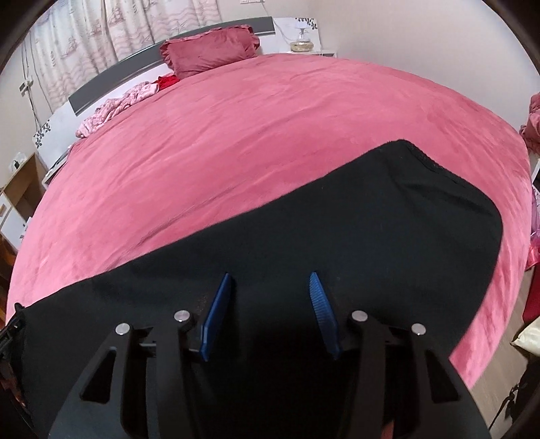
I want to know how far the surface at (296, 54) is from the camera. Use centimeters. 103.3 cm or so.
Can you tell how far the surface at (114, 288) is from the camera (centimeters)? Somewhere near 12.6 cm.
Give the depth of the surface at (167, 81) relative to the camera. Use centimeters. 101.5 cm from the camera.
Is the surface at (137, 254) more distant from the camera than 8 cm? Yes
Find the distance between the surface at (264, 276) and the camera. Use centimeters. Roughly 11.8 cm from the viewpoint.
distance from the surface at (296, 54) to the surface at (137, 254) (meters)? Close to 1.499 m.
